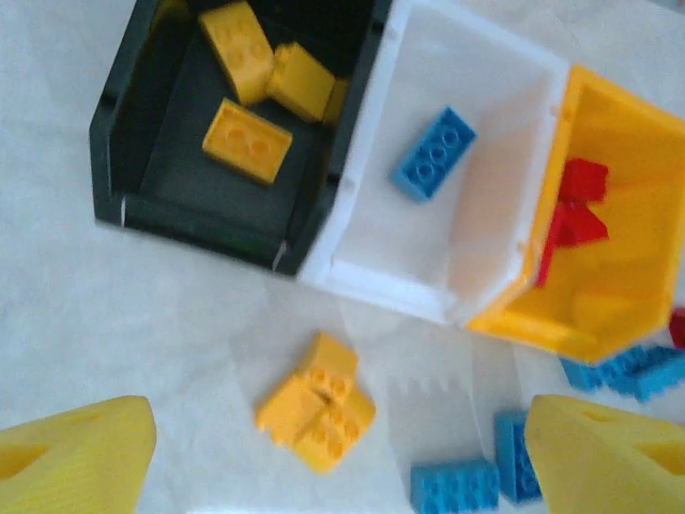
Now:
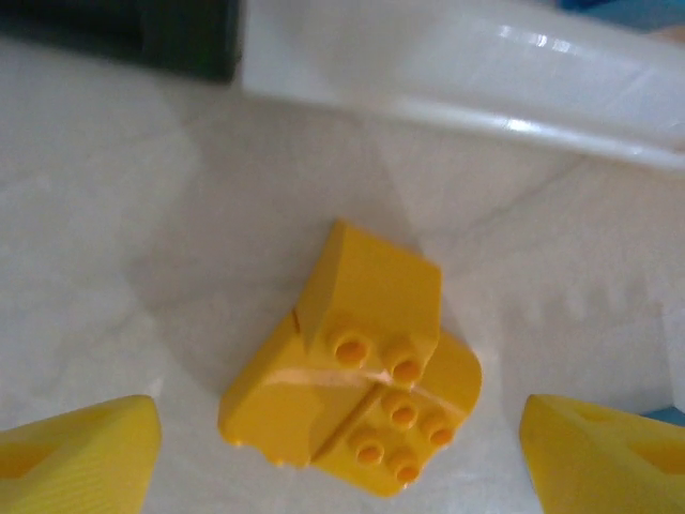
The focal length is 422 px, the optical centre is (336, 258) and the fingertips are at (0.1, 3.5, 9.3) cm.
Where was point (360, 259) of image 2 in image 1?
[326, 345]
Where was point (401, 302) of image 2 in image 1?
[341, 365]
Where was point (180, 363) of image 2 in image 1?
[240, 388]
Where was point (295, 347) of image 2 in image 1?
[295, 381]
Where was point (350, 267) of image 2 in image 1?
[322, 347]
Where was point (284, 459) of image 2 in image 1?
[281, 438]
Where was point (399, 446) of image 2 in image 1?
[334, 438]
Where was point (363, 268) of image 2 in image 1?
[327, 349]
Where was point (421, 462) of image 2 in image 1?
[343, 449]
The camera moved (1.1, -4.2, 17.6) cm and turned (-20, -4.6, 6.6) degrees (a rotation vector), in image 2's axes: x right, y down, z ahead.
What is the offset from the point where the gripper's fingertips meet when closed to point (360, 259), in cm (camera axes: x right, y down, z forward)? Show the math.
Same point in image 1: (326, 345)
Lens distortion: small
Corrected for the turn = (326, 345) rotated by (20, 4.6, -6.6) degrees = (362, 195)
Disparity in y = 195 - 259 = -64 px
Pixels from centre = 195 - 258 = -63 px
Depth = (focal length * move down - pixels from centre * move ahead) / disparity = (422 * (-4.2) - (-63) * 17.6) / (-64) = (-1772.4 - (-1108.8)) / (-64) = -663.6 / (-64) = 10.4 cm
Right of the camera = (x - centre x) * depth / focal length = (360 - 336) * 10.4 / 422 = 0.6 cm
Down from the camera = (y - centre y) * depth / focal length = (259 - 258) * 10.4 / 422 = 0.0 cm
Offset = (right, down, depth) - fingertips = (0.6, 0.0, 10.4) - (0.1, 3.5, 9.3) = (0.5, -3.5, 1.1) cm
Is that point where the fingertips would close? no
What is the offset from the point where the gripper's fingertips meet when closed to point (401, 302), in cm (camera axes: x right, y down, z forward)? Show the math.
Same point in image 1: (341, 365)
Lens distortion: small
Corrected for the turn = (341, 365) rotated by (20, 4.6, -6.6) degrees = (378, 213)
Disparity in y = 213 - 302 = -89 px
Pixels from centre = 213 - 258 = -45 px
Depth = (focal length * move down - pixels from centre * move ahead) / disparity = (422 * (-4.2) - (-45) * 17.6) / (-89) = (-1772.4 - (-792)) / (-89) = -980.4 / (-89) = 11.0 cm
Right of the camera = (x - centre x) * depth / focal length = (401 - 336) * 11.0 / 422 = 1.7 cm
Down from the camera = (y - centre y) * depth / focal length = (302 - 258) * 11.0 / 422 = 1.1 cm
Offset = (right, down, depth) - fingertips = (1.7, 1.1, 11.0) - (0.1, 3.5, 9.3) = (1.6, -2.4, 1.7) cm
Is that point where the fingertips would close? no
